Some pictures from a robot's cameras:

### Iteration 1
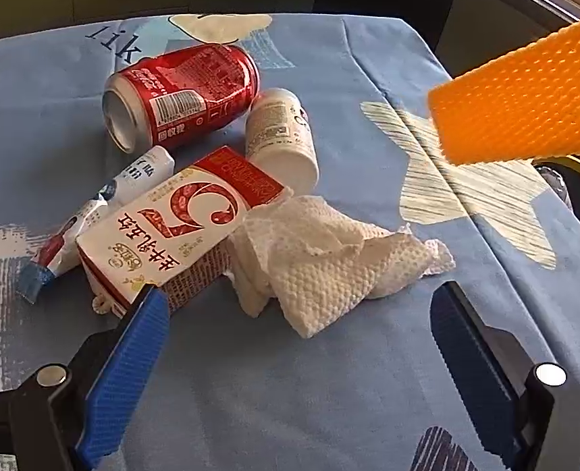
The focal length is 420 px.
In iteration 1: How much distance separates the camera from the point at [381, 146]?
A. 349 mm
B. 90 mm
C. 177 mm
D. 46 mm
A. 349 mm

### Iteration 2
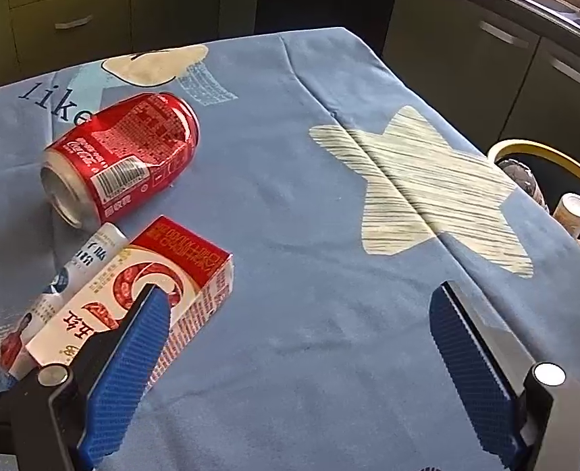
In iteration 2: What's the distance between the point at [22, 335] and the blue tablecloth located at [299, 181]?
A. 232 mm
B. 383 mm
A. 232 mm
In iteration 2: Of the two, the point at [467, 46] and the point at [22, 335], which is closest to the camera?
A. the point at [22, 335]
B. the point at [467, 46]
A. the point at [22, 335]
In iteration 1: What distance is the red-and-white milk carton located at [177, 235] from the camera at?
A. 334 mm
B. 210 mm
B. 210 mm
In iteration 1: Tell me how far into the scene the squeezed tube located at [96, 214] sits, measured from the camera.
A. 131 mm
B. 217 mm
B. 217 mm
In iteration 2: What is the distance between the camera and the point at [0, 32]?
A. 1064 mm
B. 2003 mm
A. 1064 mm
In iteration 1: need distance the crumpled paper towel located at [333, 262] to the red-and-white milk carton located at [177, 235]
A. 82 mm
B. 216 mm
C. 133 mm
A. 82 mm
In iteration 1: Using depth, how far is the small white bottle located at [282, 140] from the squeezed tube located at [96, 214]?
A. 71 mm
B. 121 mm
B. 121 mm
